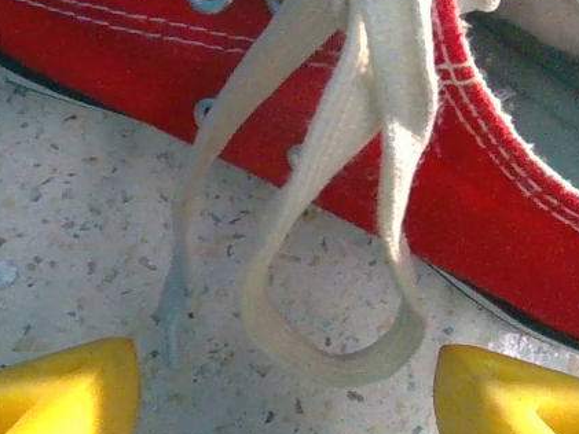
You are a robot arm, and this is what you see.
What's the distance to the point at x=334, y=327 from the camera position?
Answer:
13.9 cm
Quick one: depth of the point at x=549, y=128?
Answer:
11.2 cm
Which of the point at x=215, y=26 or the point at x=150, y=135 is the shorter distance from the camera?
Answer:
The point at x=215, y=26
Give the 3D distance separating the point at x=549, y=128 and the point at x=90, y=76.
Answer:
9.6 cm
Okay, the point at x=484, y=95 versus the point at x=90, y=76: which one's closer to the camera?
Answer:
The point at x=484, y=95
